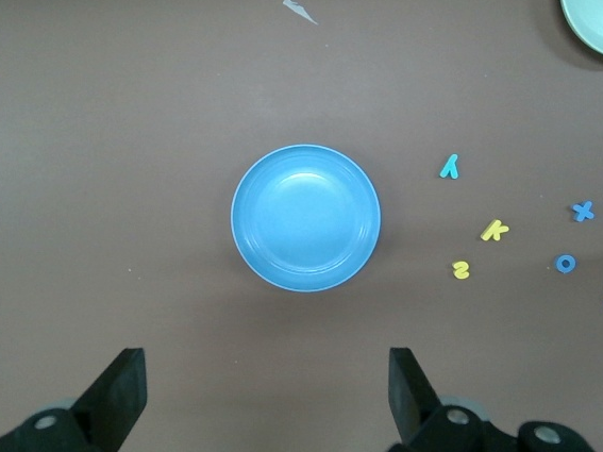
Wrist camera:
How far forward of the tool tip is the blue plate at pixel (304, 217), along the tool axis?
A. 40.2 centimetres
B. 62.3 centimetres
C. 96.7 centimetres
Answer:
A
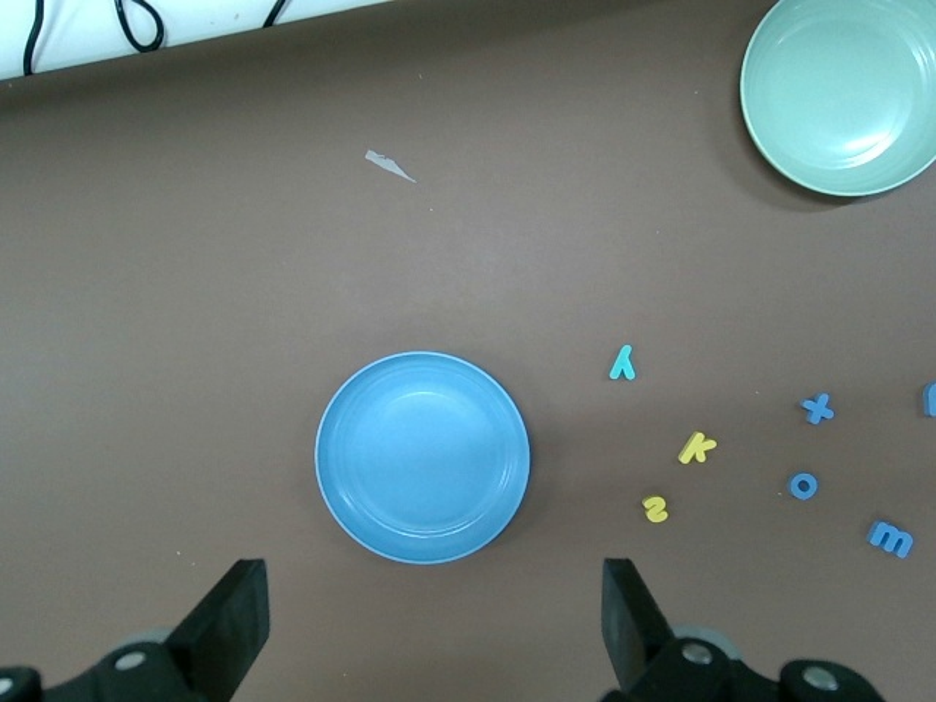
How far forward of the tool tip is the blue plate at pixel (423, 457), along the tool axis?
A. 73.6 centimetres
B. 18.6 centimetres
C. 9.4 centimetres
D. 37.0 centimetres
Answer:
D
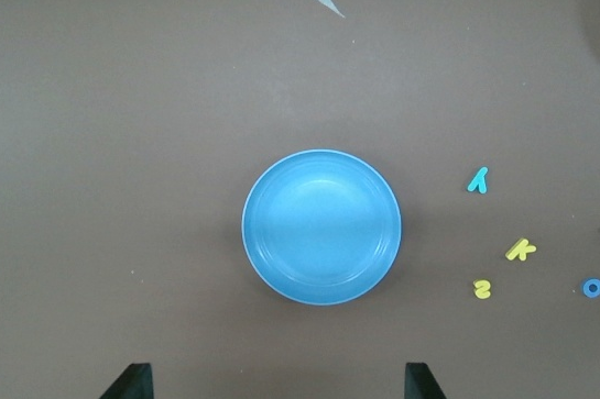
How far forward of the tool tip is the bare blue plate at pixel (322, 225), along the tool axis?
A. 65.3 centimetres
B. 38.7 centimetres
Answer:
B
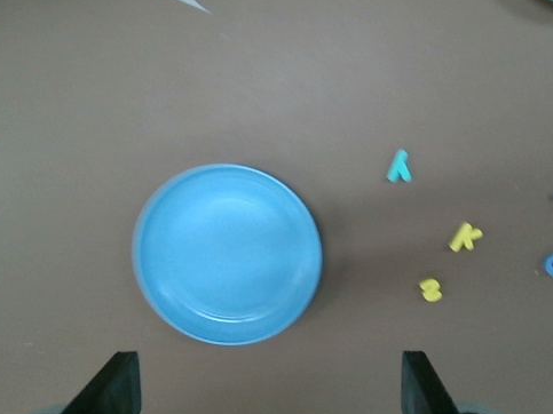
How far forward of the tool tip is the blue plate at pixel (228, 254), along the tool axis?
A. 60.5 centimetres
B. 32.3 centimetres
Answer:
B
